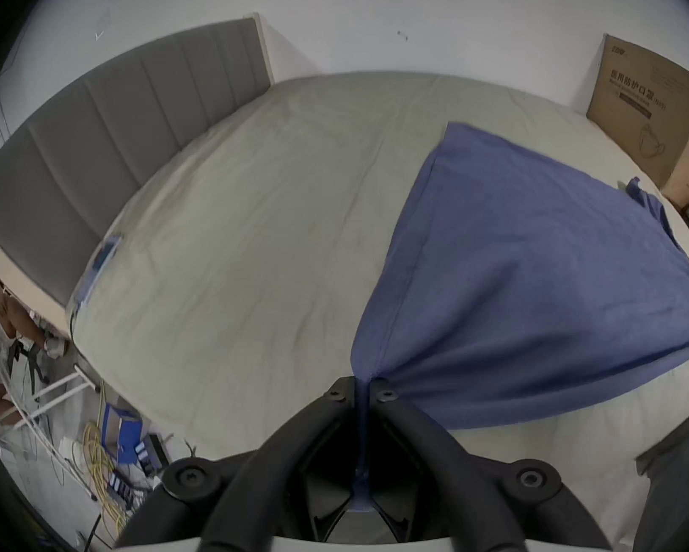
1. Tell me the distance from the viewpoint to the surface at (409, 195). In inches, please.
The camera is 10.0 inches from the surface at (409, 195).
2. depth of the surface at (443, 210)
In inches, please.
It's roughly 9.0 inches from the lens.
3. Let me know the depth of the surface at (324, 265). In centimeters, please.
Roughly 21.4 centimeters.
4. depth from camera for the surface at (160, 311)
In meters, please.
It's roughly 0.211 meters from the lens.
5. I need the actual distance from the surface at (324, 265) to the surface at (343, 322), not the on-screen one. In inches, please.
About 2.3 inches apart.
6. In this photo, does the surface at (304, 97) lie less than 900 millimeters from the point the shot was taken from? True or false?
True.
